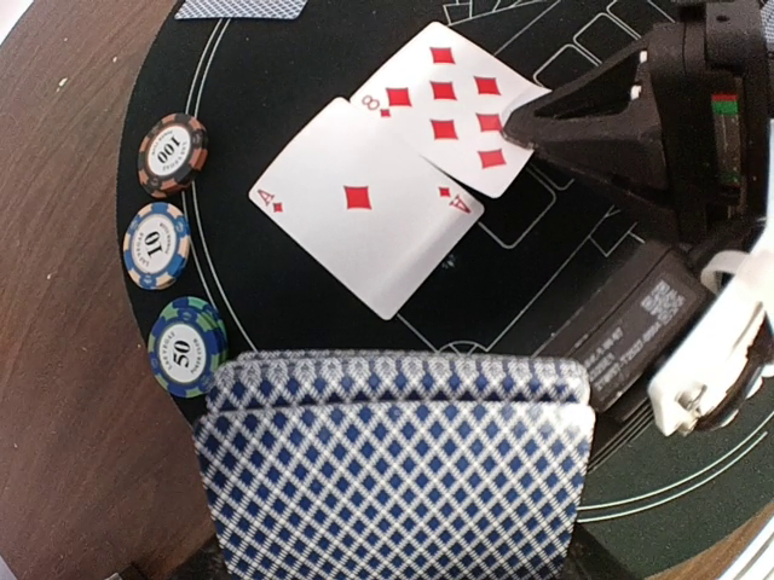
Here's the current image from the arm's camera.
| approach-axis distance from the fingertips to the top card near (442, 93) (centimetres) | 12 |
| Up/down (gripper camera) from the tool axis to the top card near (442, 93) | up |
| the top card near (442, 93) lateral side vs the fingertips | right |
